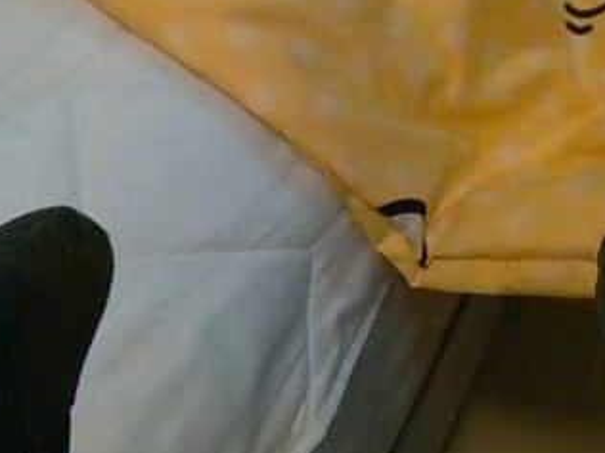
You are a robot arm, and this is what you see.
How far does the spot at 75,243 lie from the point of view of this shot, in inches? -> About 3.5 in
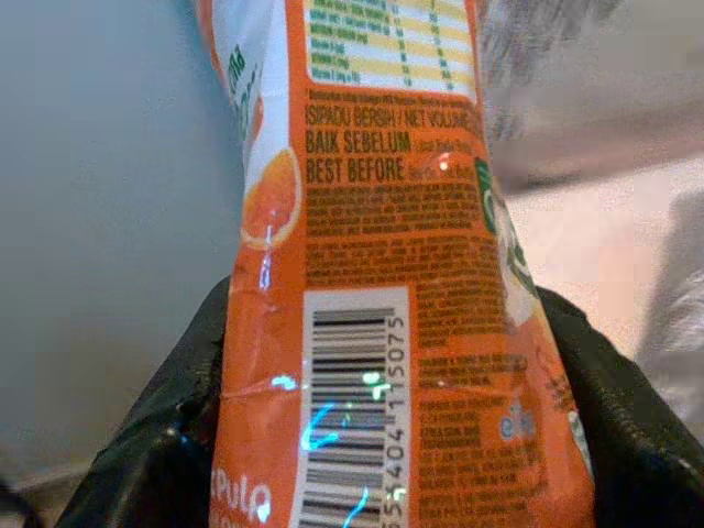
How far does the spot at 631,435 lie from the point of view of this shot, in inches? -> About 2.3 in
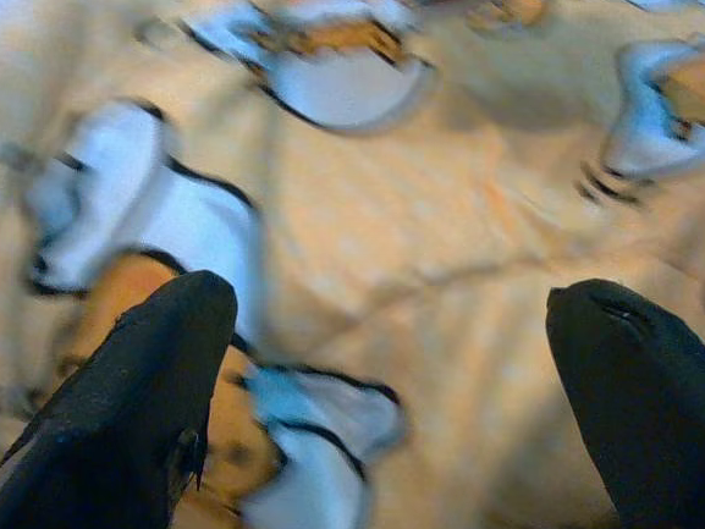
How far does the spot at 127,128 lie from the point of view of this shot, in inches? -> About 10.2 in
